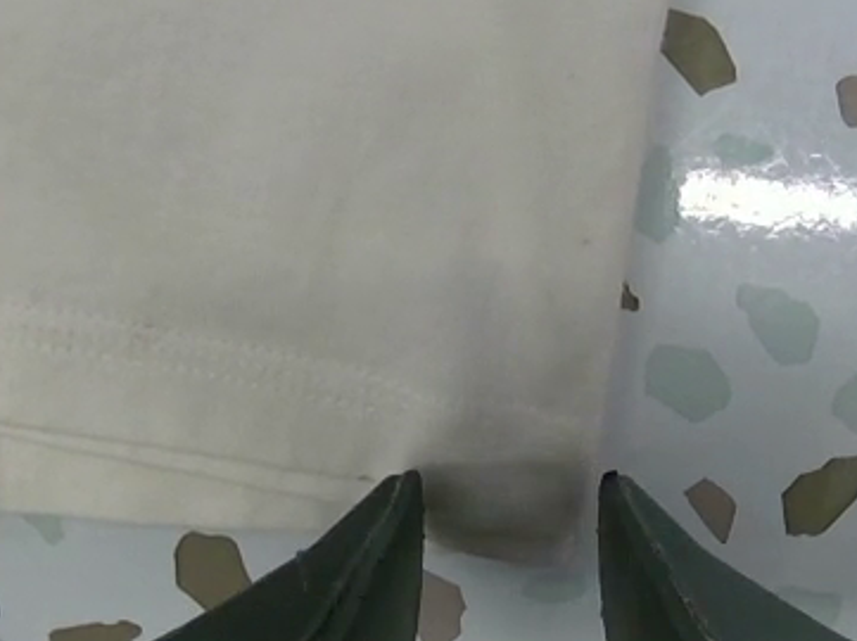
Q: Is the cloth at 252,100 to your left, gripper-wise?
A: yes
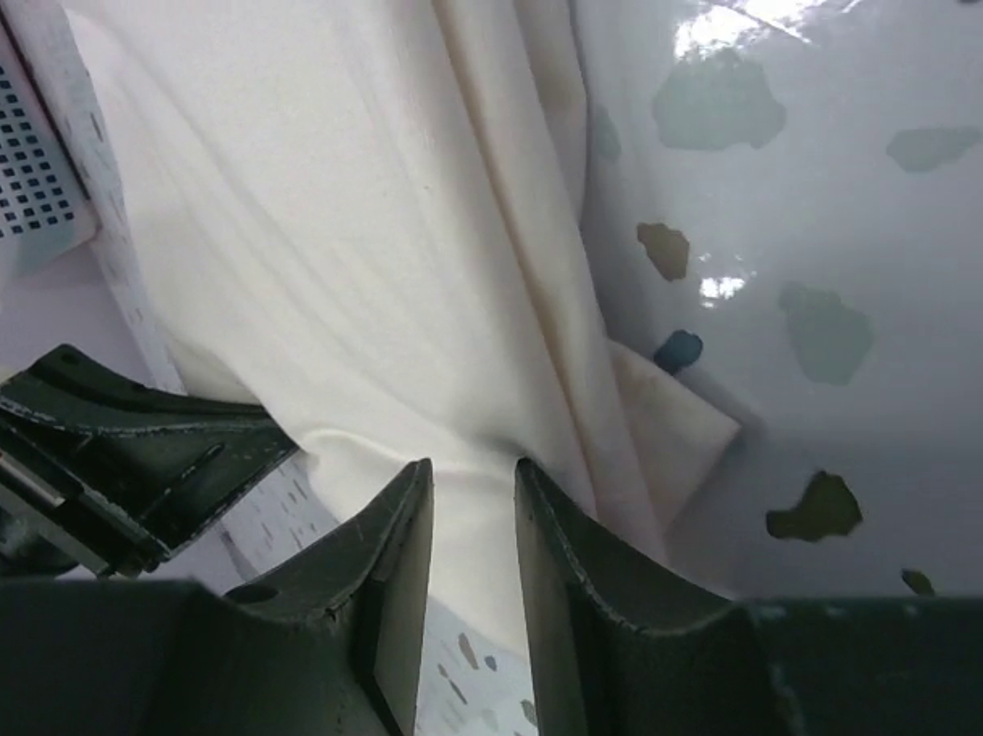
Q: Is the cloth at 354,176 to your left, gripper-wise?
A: yes
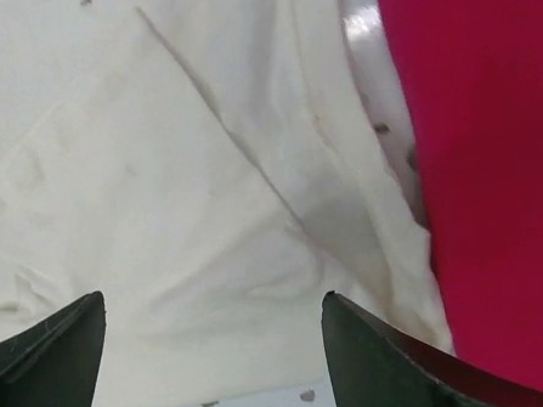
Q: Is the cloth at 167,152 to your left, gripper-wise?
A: yes
